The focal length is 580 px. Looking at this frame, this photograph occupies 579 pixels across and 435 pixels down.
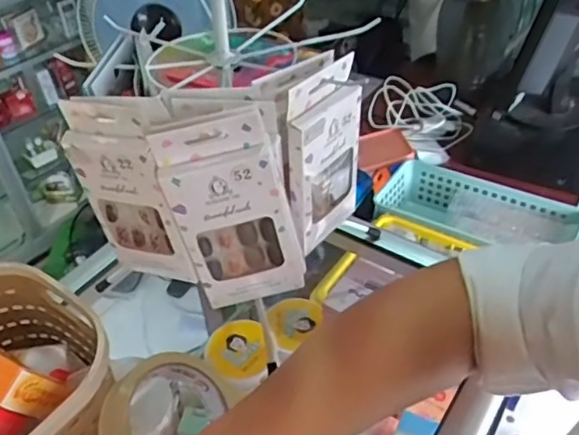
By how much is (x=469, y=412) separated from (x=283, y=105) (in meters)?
0.29

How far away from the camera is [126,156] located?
363 mm

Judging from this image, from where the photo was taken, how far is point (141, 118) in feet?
1.15

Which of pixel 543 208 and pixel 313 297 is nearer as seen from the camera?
pixel 313 297

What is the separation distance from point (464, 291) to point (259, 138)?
0.18 metres

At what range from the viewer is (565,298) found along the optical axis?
0.34 metres

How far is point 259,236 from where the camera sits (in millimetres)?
387

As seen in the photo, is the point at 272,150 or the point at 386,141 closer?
the point at 272,150

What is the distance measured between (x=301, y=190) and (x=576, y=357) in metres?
0.20

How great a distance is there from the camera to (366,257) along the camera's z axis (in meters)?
0.60

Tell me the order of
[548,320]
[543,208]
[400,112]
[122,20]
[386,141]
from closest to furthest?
[548,320] → [543,208] → [386,141] → [400,112] → [122,20]

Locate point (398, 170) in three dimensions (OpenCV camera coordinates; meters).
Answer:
(0.175, -0.075, 0.924)

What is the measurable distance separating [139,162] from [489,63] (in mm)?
959

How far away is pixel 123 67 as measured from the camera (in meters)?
0.41

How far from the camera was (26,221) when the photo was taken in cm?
191.9

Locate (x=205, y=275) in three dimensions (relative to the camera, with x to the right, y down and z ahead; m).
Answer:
(-0.058, 0.040, 0.398)

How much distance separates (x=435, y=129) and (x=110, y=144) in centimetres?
85.0

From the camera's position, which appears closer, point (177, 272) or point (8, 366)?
point (8, 366)

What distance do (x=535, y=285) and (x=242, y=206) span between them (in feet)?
0.62

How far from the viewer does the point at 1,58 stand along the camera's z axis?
1.74 metres

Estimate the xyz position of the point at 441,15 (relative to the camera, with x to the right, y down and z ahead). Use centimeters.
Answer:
(29.3, -38.8, 111.4)

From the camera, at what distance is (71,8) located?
1.71m

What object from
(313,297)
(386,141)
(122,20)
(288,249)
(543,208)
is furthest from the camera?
(122,20)
